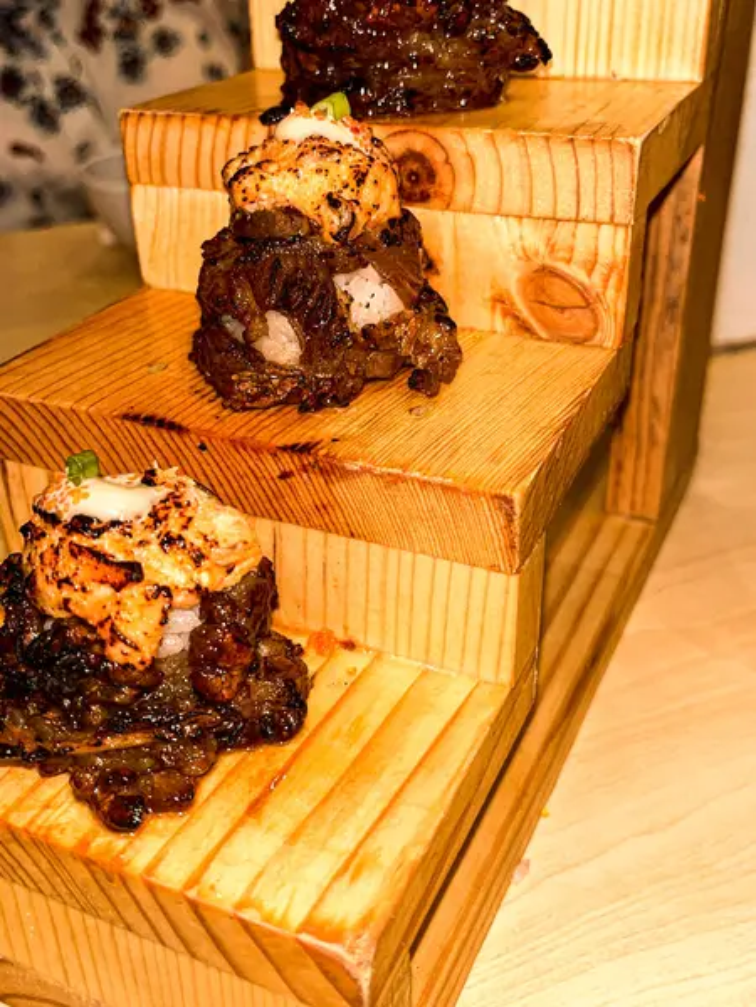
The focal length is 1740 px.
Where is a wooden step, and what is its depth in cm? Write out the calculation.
Position in the image: (464, 187)
Opposite edges: (131, 172), (651, 202)
Apparent span = sqrt((651 - 131)^2 + (202 - 172)^2) = 521 px
True span ≈ 10.7 cm
Depth = focal length * true span / apparent span = 1740 * 10.7 / 521 = 35.7 cm
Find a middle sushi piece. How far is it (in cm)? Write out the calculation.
Position in the image: (320, 274)
Opposite edges: (313, 109), (320, 408)
Apparent span = sqrt((320 - 313)^2 + (408 - 109)^2) = 299 px
True span ≈ 5.7 cm
Depth = focal length * true span / apparent span = 1740 * 5.7 / 299 = 33.2 cm
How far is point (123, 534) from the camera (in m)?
0.30
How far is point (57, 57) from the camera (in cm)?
42.2
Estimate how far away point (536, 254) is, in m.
0.35
